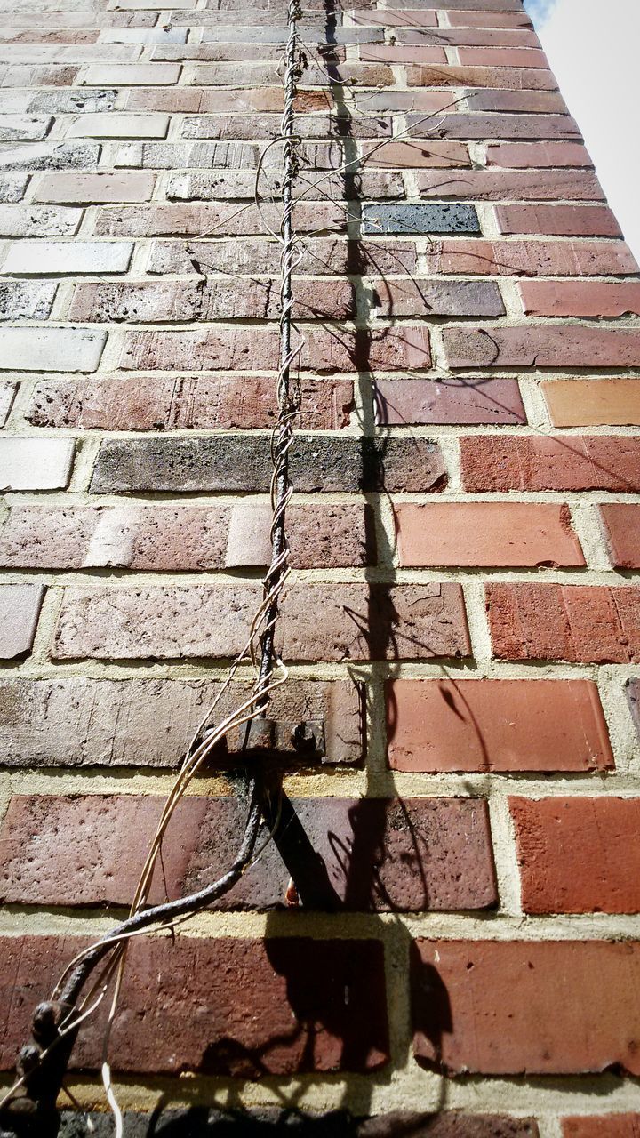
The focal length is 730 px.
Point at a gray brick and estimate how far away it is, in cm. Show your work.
Pixel: (255, 466)
Edge pixels: (94, 469), (444, 466)
Span in pixels = √((444 − 94)² + (469 − 466)²) = 350 px
Physical span ≈ 20.4 cm
Distance from the camera = focal length × physical span / span in pixels = 730 × 20.4 / 350 = 42.5 cm
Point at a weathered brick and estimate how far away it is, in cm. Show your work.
Pixel: (235, 613)
Edge pixels: (57, 627), (462, 622)
Span in pixels = √((462 − 57)² + (627 − 622)²) = 405 px
Physical span ≈ 21.3 cm
Distance from the camera = focal length × physical span / span in pixels = 730 × 21.3 / 405 = 38.4 cm
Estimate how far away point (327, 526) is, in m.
0.41
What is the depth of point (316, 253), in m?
0.51
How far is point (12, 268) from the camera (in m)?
0.50
